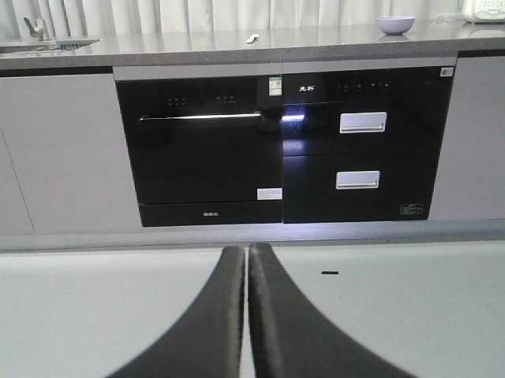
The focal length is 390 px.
From the camera's view, which side of the black oven located at (203, 135) should you push, left or right, to slide it toward the white appliance located at (484, 13)?
Answer:
left
If you subtract the horizontal image position of the white appliance located at (484, 13) from that of the black oven located at (203, 135), measured from the left edge, is the result positive?
Answer:
no
Which side edge, right or left, would the bowl located at (393, 25) leave the frame through if it took the longest horizontal path out?
Answer:
left
